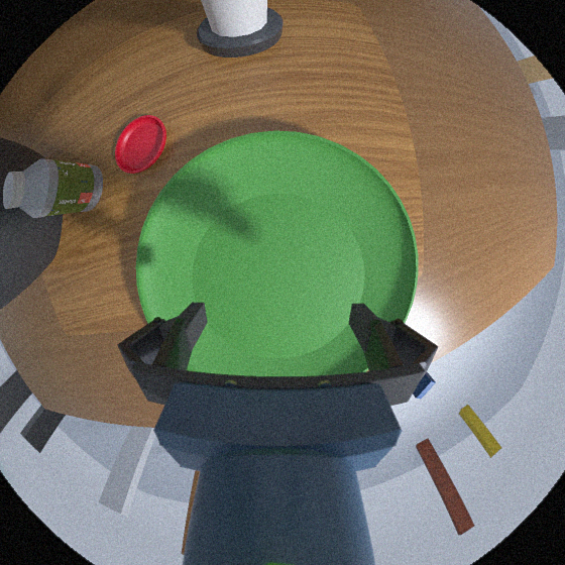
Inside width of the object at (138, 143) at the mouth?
6 centimeters
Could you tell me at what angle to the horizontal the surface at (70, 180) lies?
90 degrees
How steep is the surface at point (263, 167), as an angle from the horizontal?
21 degrees
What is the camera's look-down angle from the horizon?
71 degrees
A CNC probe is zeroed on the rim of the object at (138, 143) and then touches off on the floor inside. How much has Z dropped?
1 centimeter
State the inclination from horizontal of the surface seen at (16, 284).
82 degrees
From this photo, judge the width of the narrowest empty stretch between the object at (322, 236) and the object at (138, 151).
4 centimeters
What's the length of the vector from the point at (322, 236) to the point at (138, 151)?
20 centimeters
